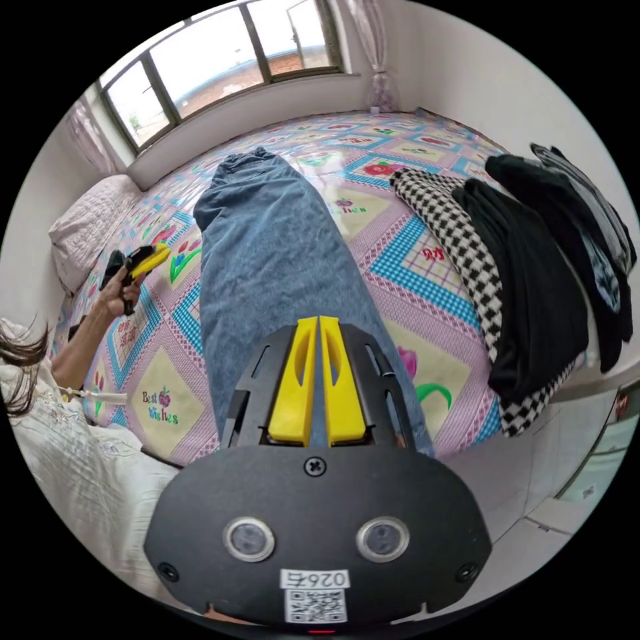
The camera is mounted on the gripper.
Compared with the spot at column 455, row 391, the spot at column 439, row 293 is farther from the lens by 5.2 cm.
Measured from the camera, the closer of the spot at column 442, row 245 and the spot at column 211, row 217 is the spot at column 442, row 245.
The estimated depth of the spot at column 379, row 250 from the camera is 29.6 cm.
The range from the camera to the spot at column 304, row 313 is 25.9 cm.
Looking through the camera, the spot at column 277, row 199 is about 36.9 cm away.
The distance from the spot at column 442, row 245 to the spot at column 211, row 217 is 52.7 cm.
